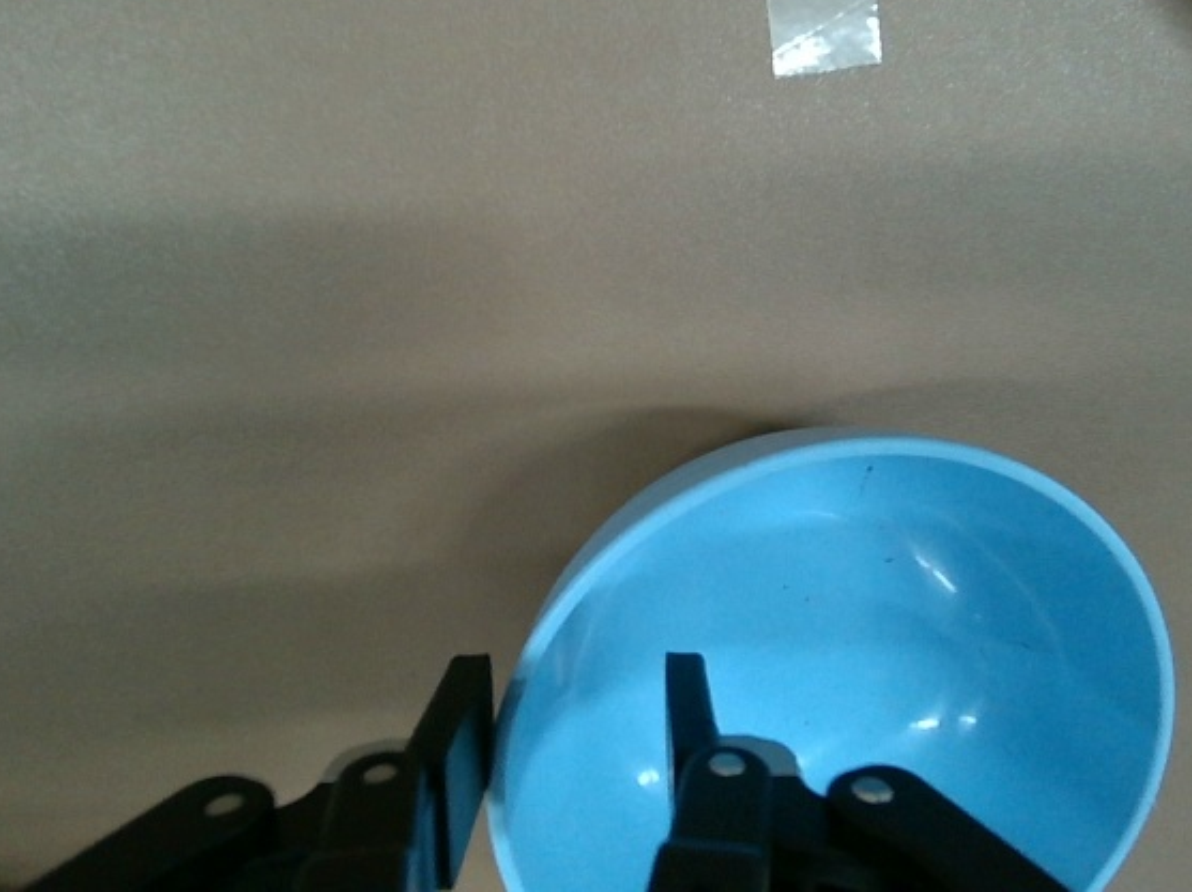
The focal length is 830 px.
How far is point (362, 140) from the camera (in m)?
0.17
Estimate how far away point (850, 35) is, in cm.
17.7
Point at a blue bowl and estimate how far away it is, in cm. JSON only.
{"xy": [904, 602], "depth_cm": 19.2}
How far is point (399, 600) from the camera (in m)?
0.20
